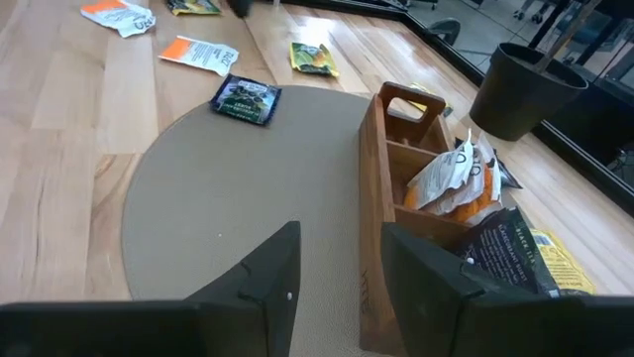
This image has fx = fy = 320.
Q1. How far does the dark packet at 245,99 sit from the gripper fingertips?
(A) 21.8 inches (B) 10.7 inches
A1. B

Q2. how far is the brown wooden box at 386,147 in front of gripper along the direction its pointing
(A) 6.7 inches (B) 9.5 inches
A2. A

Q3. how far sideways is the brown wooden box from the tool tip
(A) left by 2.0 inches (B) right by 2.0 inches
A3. B

